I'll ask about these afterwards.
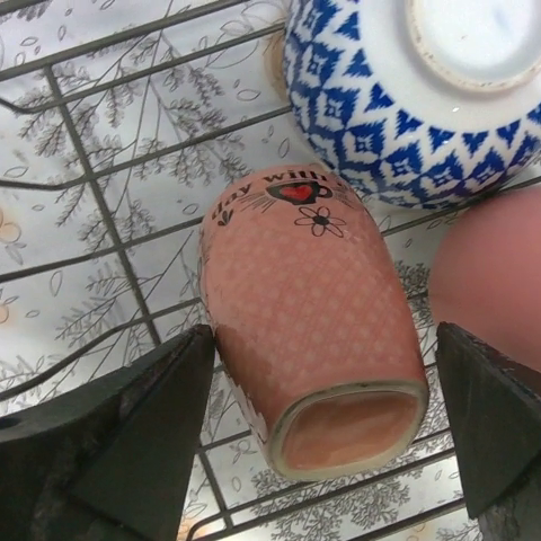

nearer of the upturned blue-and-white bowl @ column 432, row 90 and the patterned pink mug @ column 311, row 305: The patterned pink mug
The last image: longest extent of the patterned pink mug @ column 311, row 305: 9.9 cm
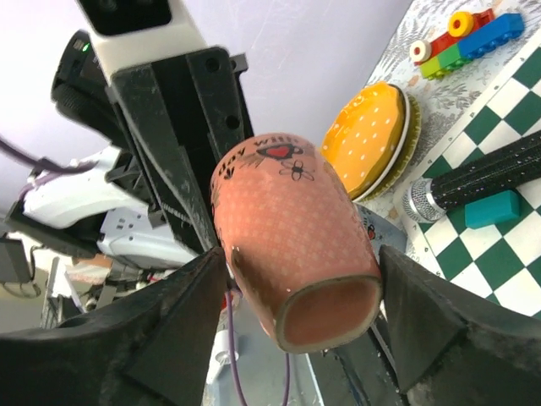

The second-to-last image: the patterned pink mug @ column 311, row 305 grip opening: 5.5 cm
